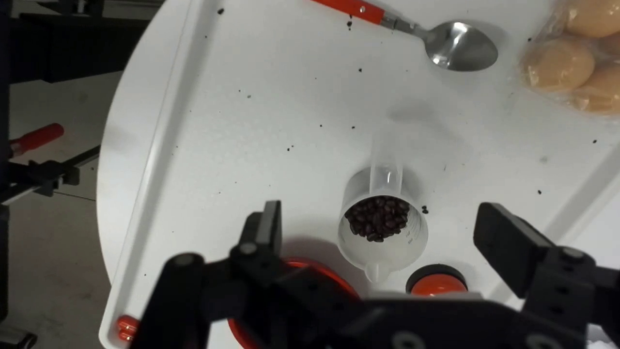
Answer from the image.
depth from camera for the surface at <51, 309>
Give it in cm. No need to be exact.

162 centimetres.

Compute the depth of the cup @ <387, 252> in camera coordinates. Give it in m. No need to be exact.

0.40 metres.

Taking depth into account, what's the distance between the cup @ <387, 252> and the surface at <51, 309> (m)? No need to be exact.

1.84 metres.

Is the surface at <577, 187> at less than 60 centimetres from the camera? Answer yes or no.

Yes.

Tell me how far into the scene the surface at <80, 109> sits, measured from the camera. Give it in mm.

1229 millimetres.

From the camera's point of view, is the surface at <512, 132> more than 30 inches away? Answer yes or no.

No.

